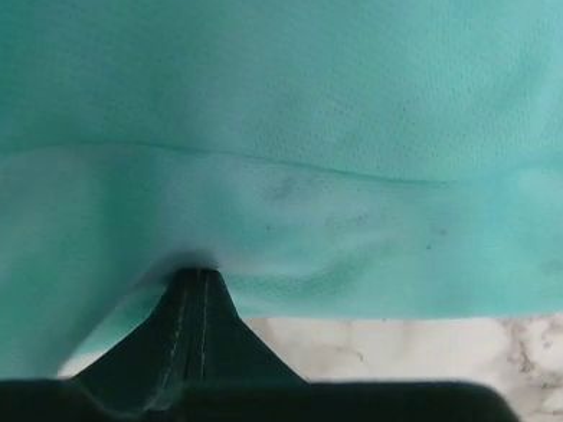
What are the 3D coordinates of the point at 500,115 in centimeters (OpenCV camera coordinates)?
(5.1, -2.2, 13.9)

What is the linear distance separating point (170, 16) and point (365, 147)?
0.180 feet

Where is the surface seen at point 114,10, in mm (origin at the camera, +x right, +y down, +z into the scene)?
(-31, -37, 101)

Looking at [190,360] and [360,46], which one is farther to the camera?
[360,46]

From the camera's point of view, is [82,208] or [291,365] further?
[291,365]

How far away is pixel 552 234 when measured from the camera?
17.3 centimetres

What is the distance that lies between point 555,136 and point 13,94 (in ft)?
0.423

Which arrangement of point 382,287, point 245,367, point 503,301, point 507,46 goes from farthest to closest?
point 503,301
point 382,287
point 507,46
point 245,367

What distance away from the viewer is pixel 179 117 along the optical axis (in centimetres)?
11.8

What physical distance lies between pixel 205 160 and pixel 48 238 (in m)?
0.041

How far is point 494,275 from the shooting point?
177 mm

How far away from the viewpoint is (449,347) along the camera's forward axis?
22.5cm

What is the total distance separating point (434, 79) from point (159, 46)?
0.060m

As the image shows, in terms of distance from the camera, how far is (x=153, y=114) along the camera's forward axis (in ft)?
0.381

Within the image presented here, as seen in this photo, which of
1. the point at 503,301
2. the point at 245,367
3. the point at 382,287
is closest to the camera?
the point at 245,367

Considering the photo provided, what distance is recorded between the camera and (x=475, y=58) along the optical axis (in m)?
0.127

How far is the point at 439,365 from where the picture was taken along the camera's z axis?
0.232m

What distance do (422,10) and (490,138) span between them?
41 millimetres

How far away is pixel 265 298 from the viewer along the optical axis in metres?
0.155

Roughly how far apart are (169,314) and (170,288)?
0.019 meters

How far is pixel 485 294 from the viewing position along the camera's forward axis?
0.182 m

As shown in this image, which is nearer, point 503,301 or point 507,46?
point 507,46

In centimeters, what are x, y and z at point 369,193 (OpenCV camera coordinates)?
(2.2, -0.4, 14.4)
